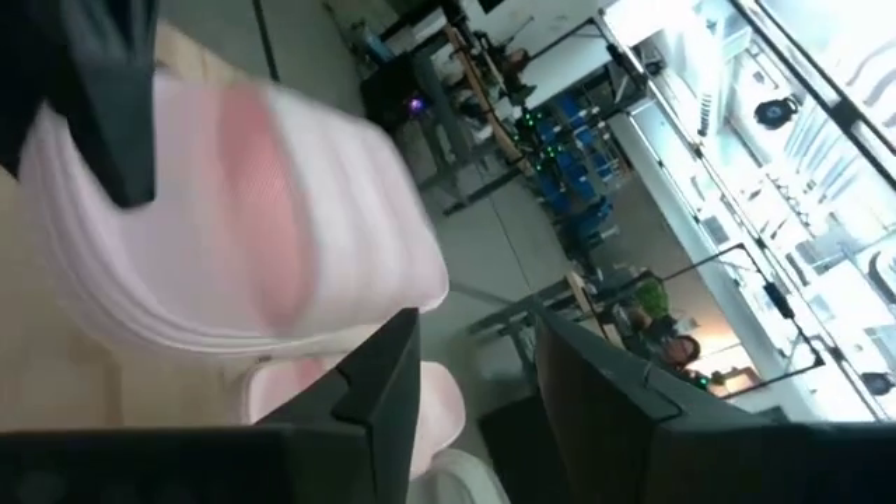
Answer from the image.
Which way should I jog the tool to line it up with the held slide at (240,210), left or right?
left
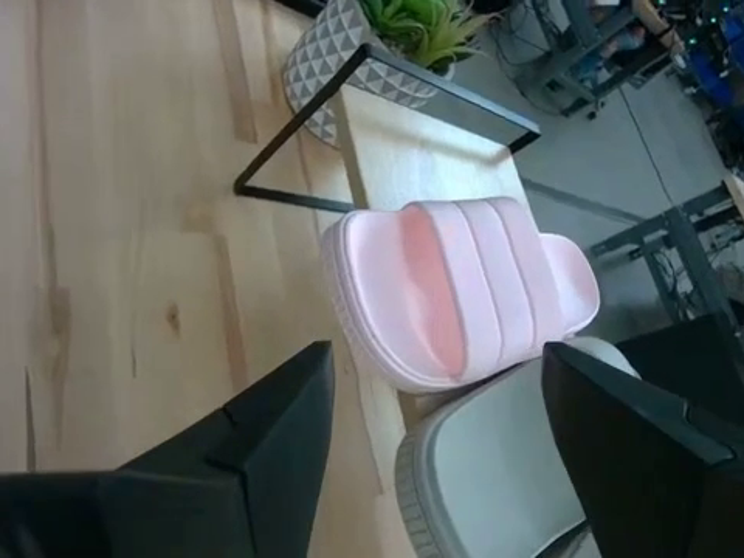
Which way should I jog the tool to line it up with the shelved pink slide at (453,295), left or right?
right
